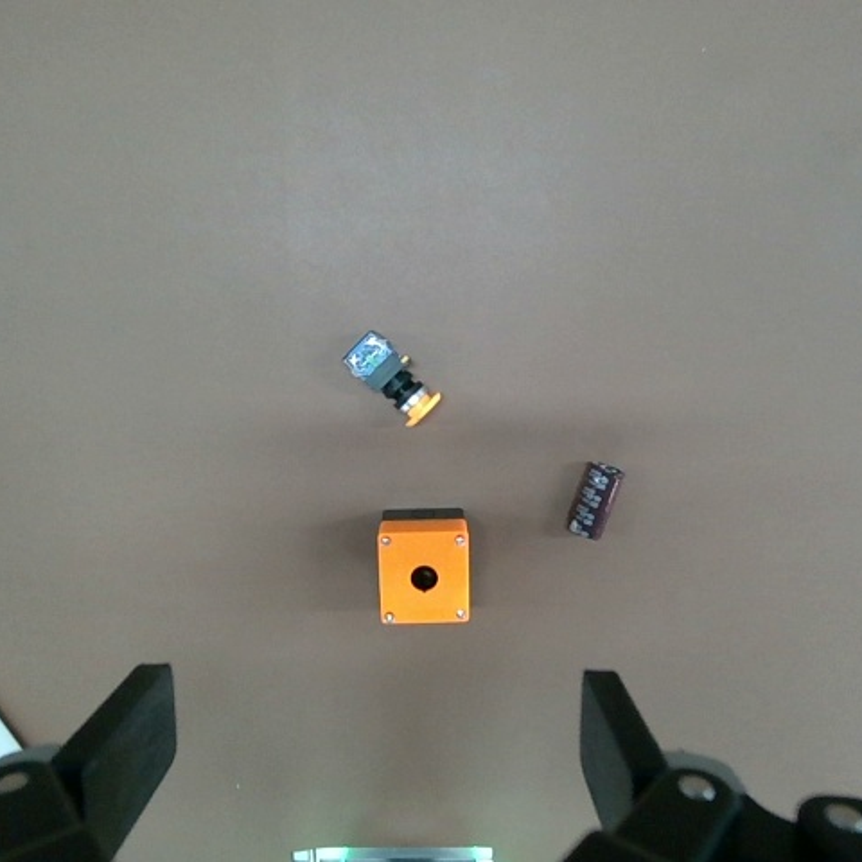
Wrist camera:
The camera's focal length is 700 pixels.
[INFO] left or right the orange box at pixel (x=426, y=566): right
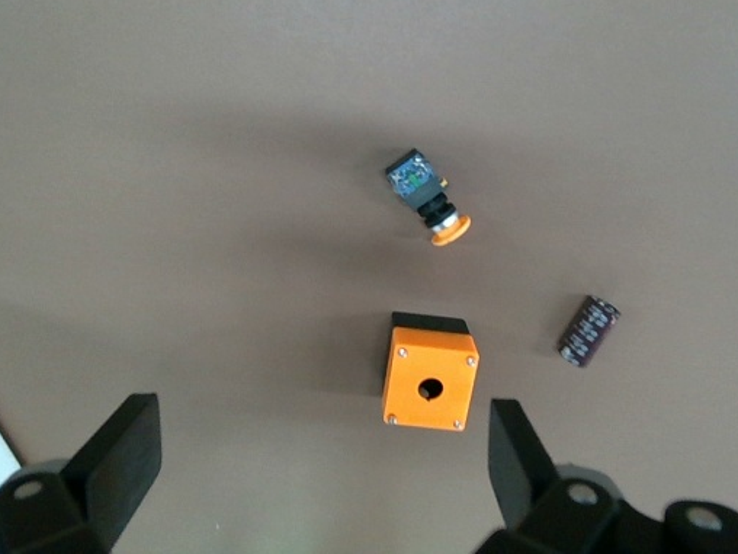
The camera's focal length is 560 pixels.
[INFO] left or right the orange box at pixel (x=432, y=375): right
